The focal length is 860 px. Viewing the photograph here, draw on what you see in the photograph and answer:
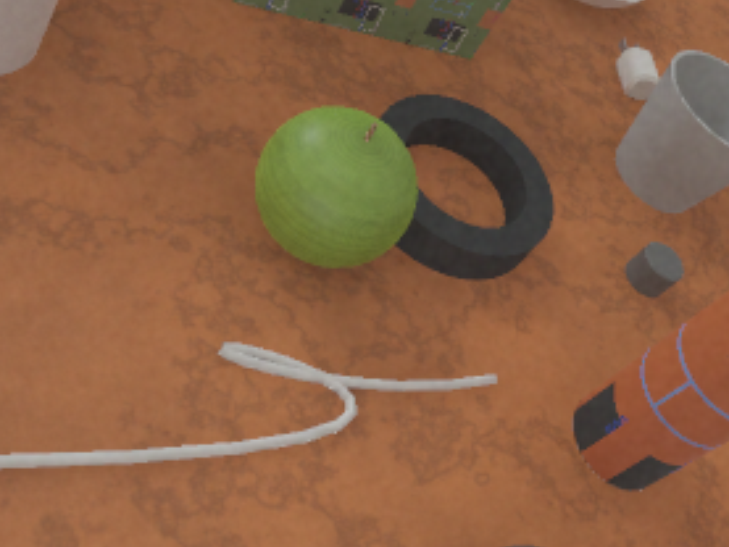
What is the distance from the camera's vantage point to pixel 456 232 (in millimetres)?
438

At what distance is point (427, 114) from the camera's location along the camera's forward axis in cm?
48.0

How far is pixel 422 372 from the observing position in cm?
41.1

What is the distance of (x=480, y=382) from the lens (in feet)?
1.37

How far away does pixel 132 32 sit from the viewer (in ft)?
1.50

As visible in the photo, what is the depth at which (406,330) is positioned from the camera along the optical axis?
0.42 metres
